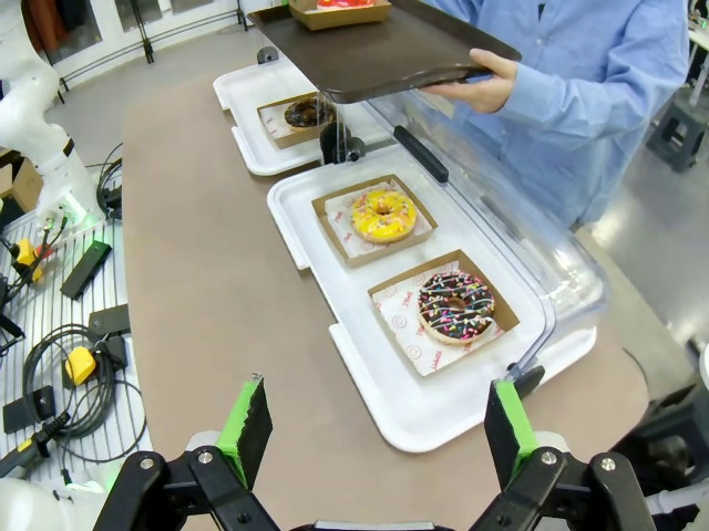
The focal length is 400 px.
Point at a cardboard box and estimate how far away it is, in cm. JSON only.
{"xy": [412, 240], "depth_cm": 54.3}
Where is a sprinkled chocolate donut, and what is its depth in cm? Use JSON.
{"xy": [456, 303], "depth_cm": 45.9}
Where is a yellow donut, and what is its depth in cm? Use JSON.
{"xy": [382, 215], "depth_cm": 55.9}
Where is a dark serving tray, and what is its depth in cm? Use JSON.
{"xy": [419, 47], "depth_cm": 48.0}
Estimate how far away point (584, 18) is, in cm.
41.1
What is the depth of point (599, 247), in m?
1.698
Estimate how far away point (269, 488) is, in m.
0.383
